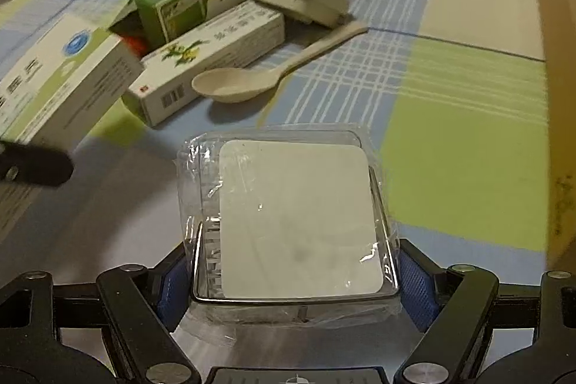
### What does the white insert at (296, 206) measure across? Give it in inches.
Maybe 1.8 in.

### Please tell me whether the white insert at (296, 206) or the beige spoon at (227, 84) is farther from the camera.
The beige spoon is further.

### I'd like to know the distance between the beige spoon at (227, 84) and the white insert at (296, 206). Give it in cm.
I'd say 16.3 cm.

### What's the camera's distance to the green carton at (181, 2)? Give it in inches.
Somewhere near 11.7 in.

